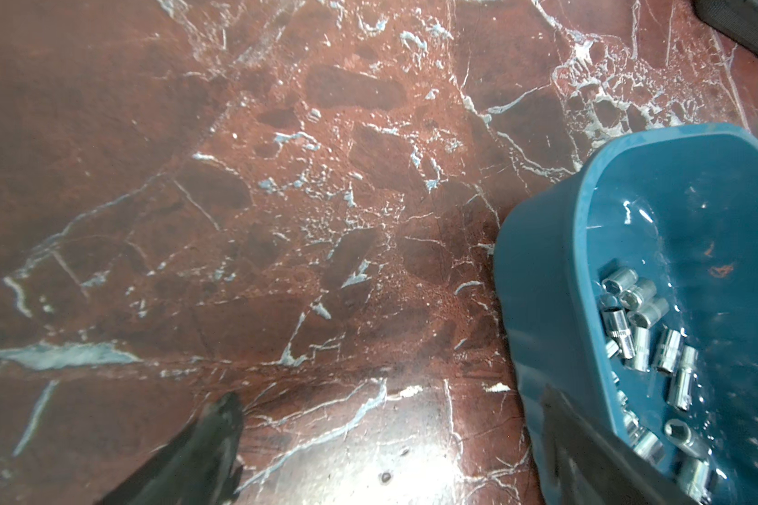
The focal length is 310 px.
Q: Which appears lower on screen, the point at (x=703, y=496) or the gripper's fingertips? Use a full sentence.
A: The point at (x=703, y=496) is lower in the image.
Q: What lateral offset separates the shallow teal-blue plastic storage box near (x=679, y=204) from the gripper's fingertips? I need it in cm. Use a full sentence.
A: To be in line with the shallow teal-blue plastic storage box near (x=679, y=204), the fingertips should slide 18.6 cm right.
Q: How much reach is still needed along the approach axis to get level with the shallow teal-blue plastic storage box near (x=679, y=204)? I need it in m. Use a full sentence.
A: The forward offset of the shallow teal-blue plastic storage box near (x=679, y=204) from the gripper's fingertips along the gripper's pointing direction is 0.123 m.
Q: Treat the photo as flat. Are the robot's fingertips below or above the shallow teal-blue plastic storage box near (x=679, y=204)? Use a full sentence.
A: In the photo, the robot's fingertips are below the shallow teal-blue plastic storage box near (x=679, y=204).
